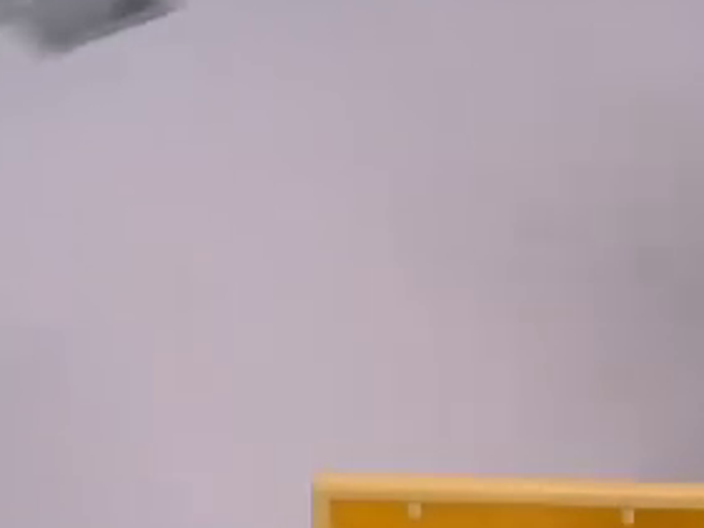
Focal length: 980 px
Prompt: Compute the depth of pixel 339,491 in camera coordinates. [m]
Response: 0.073 metres

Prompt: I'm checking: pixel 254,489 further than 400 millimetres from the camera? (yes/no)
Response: No

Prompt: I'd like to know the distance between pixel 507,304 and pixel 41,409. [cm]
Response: 16.6 centimetres

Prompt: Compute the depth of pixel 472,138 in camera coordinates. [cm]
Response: 42.9 centimetres

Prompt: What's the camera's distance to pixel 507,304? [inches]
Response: 14.5 inches

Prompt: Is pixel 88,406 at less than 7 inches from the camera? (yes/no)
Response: No

